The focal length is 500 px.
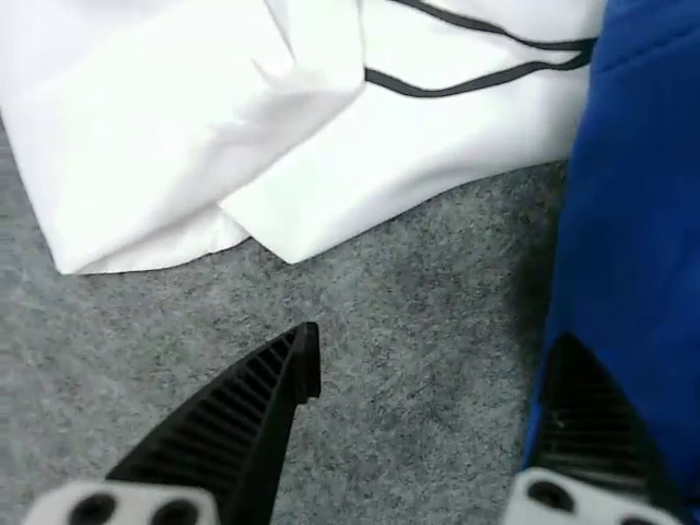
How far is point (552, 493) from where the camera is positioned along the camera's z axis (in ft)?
0.245

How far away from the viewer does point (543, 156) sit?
0.122 m

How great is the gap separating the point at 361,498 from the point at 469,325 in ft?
0.269

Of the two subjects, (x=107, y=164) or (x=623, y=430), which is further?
(x=107, y=164)

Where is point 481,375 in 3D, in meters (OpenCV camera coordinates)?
(0.050, 0.041, 0.171)

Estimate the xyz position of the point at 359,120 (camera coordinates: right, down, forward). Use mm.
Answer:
(5, -32, 116)

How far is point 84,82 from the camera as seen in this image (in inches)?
4.64

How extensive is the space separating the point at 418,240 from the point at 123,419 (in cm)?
12.2

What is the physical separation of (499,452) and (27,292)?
0.559ft

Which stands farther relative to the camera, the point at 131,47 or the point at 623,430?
the point at 131,47

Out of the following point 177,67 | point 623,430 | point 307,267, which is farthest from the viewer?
point 307,267

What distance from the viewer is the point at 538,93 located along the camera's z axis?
0.370 ft

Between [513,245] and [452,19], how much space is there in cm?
7.0

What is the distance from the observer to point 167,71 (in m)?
0.114

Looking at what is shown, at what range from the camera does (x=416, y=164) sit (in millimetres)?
117

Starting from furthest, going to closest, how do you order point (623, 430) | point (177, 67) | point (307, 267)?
1. point (307, 267)
2. point (177, 67)
3. point (623, 430)

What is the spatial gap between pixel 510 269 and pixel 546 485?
90 millimetres

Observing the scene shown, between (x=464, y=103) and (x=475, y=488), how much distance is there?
14.7 centimetres

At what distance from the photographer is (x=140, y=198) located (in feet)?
0.413

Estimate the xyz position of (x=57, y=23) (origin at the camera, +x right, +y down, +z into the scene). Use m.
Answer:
(-0.066, -0.055, 0.118)

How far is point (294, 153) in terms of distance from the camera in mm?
120

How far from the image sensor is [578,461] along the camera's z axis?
0.082 m

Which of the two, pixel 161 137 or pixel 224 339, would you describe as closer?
pixel 161 137
